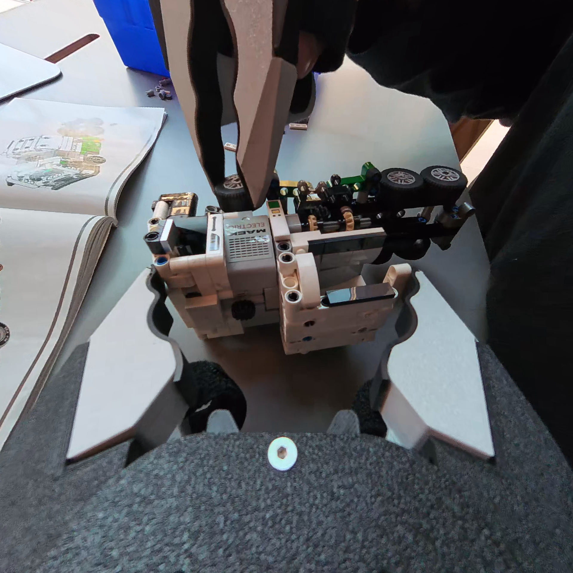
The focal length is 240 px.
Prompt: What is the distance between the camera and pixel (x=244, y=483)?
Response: 4.5 centimeters

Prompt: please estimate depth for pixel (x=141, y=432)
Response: 5.8 centimeters

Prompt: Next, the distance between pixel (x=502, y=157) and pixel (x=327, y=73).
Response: 33.6 centimeters

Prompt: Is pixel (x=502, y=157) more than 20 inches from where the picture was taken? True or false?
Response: False

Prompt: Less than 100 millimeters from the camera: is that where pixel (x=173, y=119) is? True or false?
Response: False

